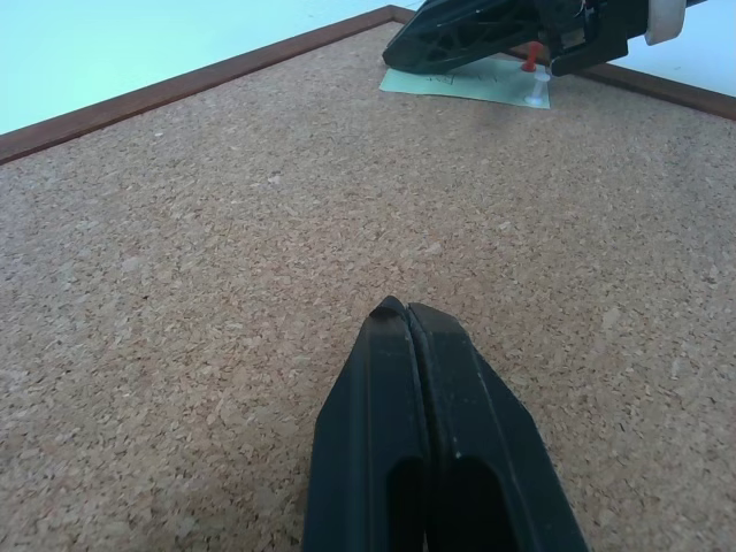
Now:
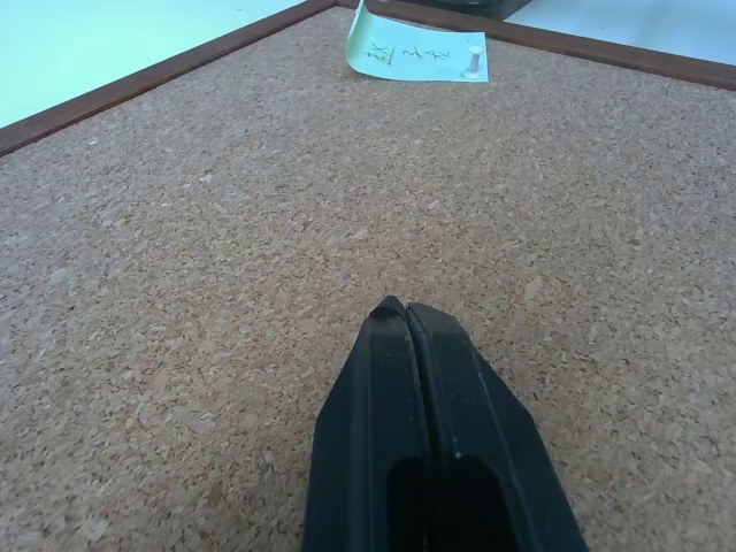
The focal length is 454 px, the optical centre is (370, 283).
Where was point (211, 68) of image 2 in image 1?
[272, 71]
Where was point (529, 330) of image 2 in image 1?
[609, 359]
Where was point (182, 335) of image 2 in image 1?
[259, 334]
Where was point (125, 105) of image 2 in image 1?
[189, 100]
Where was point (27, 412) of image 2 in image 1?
[106, 399]
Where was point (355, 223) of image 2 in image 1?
[428, 237]
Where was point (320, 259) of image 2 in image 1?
[395, 270]
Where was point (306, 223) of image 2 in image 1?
[378, 233]
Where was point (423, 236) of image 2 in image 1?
[496, 256]
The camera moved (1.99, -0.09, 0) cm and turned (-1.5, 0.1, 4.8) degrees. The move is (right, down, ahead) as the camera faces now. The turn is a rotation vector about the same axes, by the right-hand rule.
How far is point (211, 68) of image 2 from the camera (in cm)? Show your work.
In image 1: (272, 71)
Lens distortion: small
Without the rotation = (272, 71) rotated by (1.5, -0.1, -4.8) degrees = (252, 65)
Shift in x = 252 - 211 = 41 px
Pixels from centre = 252 - 370 = -118 px
Depth = (focal length * move right - pixels from centre * move ahead) / shift = (454 * 1.99 - (-118) * 0) / 41 = (903.46 - 0) / 41 = 903.46 / 41 = 22.0 cm
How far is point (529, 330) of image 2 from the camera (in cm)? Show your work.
In image 1: (609, 359)
Lens distortion: small
Without the rotation = (609, 359) rotated by (1.5, -0.1, -4.8) degrees = (612, 327)
Shift in x = 612 - 529 = 83 px
Pixels from centre = 612 - 370 = 242 px
Depth = (focal length * move right - pixels from centre * move ahead) / shift = (454 * 1.99 - 242 * 0) / 83 = (903.46 - 0) / 83 = 903.46 / 83 = 10.9 cm
